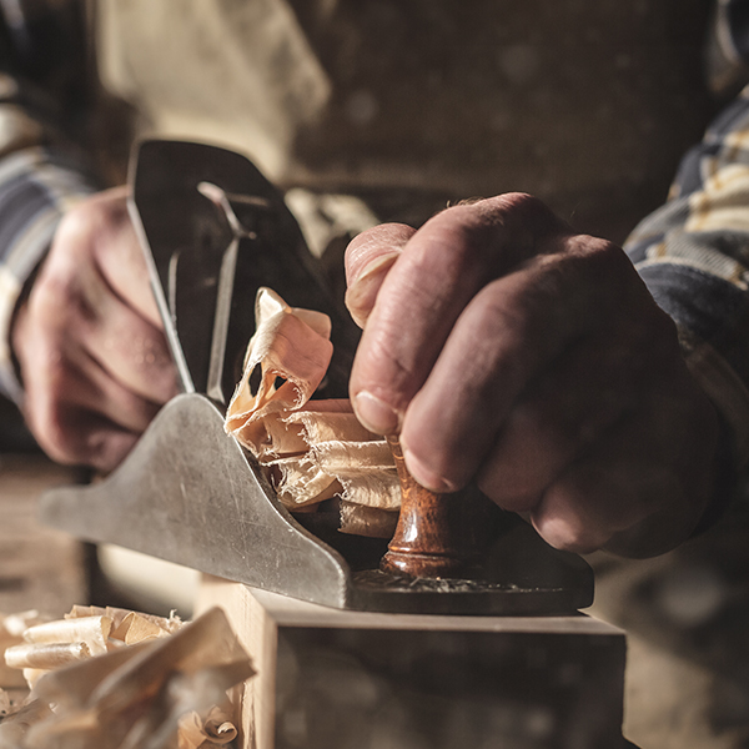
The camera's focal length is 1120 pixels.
[request] Which is nearer to us in this shot, the pile of wood shavings at (308, 426) or the wooden plank at (421, 677)?
[reply] wooden plank
[request] Which is nearer to us in this shot, the turned wood handle or the spot at pixel (225, 488)?
[reply] turned wood handle
[request] Which is nearer to us in this shot, the spot at pixel (717, 266) or the spot at pixel (576, 306)?
[reply] spot at pixel (576, 306)
[request] Quick check: how far is the pile of wood shavings at (308, 426) from the wooden plank at (421, 677) in millimetres?
[reply] 86
[request] What distance separates the spot at pixel (456, 341) from the camera in millimetres?
[reply] 252
